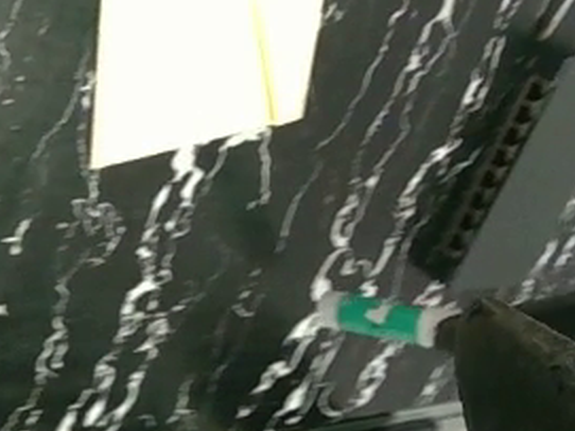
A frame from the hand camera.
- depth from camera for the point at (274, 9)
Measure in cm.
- approximately 38.1 cm
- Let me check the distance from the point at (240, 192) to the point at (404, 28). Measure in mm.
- approximately 114 mm
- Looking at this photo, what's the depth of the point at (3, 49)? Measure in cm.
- approximately 30.5 cm
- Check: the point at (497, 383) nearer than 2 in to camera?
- no
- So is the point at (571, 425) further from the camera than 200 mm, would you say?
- no
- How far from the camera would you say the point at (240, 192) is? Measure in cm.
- approximately 43.4 cm
